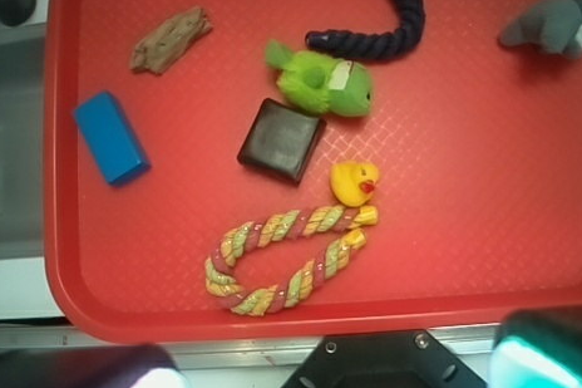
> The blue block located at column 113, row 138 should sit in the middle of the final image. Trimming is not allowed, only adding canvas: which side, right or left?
left
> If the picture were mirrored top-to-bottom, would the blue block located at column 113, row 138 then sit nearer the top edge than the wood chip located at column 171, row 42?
yes
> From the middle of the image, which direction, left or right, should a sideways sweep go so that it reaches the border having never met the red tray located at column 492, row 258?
left
